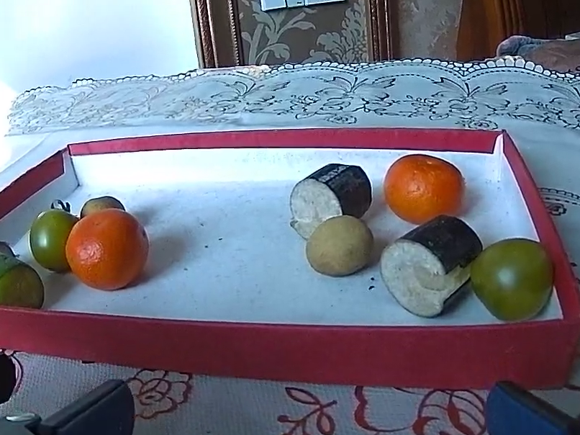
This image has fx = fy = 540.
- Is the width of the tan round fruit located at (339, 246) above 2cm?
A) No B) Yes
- B
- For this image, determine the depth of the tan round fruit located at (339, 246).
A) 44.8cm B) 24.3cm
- B
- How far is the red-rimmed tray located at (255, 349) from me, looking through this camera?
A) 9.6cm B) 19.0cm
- B
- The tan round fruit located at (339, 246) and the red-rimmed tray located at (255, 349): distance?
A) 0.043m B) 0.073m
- B
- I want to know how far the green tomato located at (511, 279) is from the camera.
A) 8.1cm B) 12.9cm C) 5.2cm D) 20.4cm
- D
